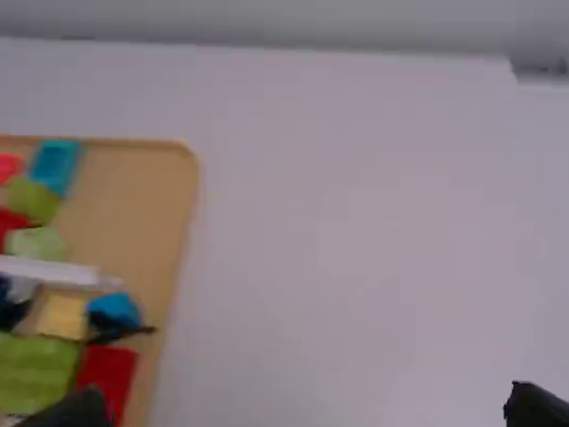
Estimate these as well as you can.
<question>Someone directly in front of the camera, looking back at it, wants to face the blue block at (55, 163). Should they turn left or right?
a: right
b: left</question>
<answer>a: right</answer>
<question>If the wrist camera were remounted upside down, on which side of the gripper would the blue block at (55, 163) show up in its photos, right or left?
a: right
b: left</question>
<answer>a: right</answer>
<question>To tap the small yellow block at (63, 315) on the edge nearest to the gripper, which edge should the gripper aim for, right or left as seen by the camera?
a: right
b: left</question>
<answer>a: right</answer>
